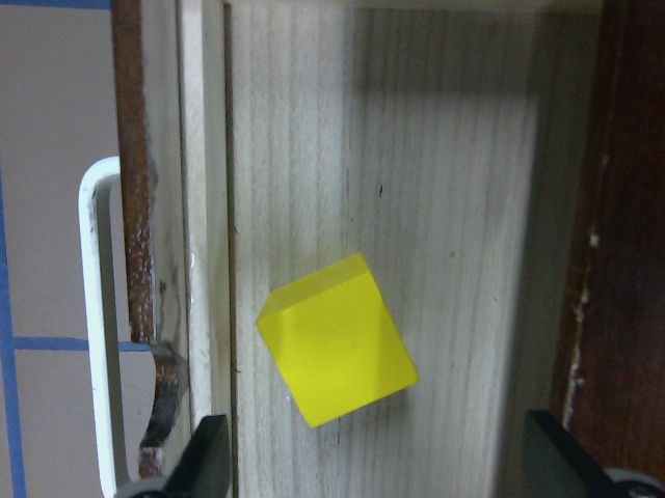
Is the distance from the camera to the spot at pixel <37, 349> greater than the distance to the spot at pixel <143, 39>? -> yes
The spot at pixel <265, 184> is less than 0.1m from camera, true? -> no
Report the depth value at the spot at pixel <141, 240>. [m] -> 0.157
Camera-to-spot at pixel <234, 358> range (m)? -> 0.238
